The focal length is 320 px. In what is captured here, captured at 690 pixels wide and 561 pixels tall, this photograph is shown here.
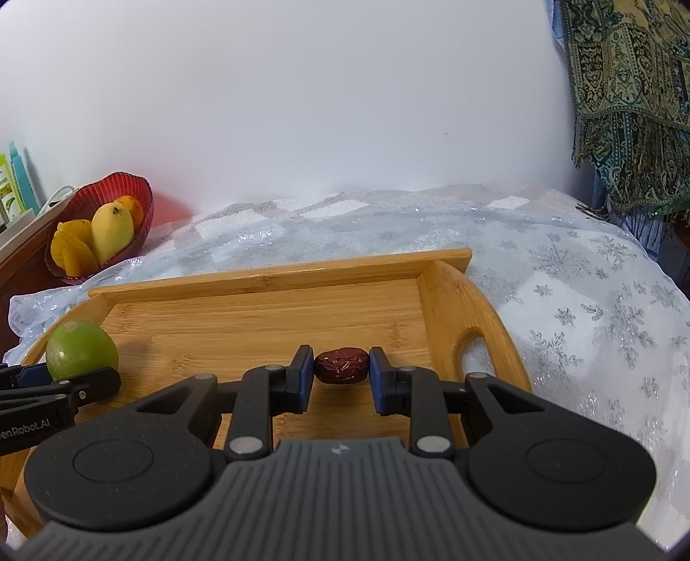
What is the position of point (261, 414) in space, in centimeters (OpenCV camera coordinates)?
(-1.9, 3.3, 7.0)

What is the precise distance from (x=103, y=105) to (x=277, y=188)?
15.68 inches

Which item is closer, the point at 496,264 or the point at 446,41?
the point at 496,264

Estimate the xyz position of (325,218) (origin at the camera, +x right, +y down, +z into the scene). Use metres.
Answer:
(-0.021, -0.071, 0.394)

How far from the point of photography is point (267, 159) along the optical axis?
0.492 metres

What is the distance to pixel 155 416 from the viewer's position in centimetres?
6.0

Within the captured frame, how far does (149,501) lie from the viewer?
0.116 ft

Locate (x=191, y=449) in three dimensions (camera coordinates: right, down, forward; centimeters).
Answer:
(-3.0, 3.4, 5.1)

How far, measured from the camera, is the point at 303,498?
0.141 ft

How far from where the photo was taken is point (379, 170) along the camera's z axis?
0.497 meters

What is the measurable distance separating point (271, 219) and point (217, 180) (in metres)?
0.169

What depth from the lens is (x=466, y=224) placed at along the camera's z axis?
325 millimetres

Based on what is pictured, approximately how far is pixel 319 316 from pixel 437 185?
376 millimetres

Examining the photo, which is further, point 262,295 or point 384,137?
point 384,137

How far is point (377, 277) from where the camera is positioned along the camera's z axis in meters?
0.238

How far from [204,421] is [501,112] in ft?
1.779

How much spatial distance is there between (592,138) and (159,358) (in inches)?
22.37

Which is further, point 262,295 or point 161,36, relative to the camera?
point 161,36

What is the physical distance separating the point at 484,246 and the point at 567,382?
0.163 meters

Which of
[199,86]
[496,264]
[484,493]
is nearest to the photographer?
[484,493]

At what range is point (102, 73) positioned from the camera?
0.378 m

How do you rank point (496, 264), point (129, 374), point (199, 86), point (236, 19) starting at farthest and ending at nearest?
point (199, 86) → point (236, 19) → point (496, 264) → point (129, 374)

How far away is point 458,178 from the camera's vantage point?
49.2cm
